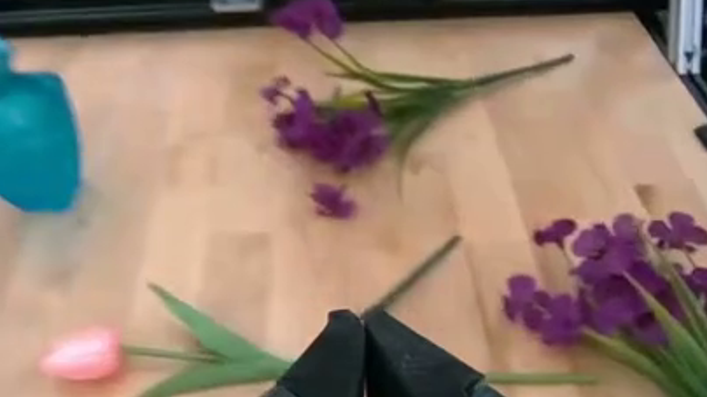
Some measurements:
Q: Estimate how far from the lens the surface at column 132, row 221 is. Use mm. Roughly is fine.
A: 424
Q: Estimate how far from the lens the surface at column 105, row 28 is. Use mm. Roughly is fine.
A: 598
Q: Estimate how far from the lens the surface at column 634, row 179 is. Use mm. Roughly is fine.
A: 465
Q: Estimate how far from the lens the surface at column 174, row 298 is. Use mm. Roughly is fine.
A: 362
Q: Estimate how far from the lens the surface at column 233, row 207 is. Use mm. Roughly is fine.
A: 436
Q: Estimate how far from the lens the surface at column 314, row 256 is. Use mm. Roughly is fine.
A: 405
Q: What is the distance between the camera and the surface at column 693, row 352? Use mm. Roughly is fine.
A: 317
Q: Compute the norm of the vector from the surface at column 105, row 28 to the surface at column 132, row 221. Use mm. Roughly is fine.
A: 279
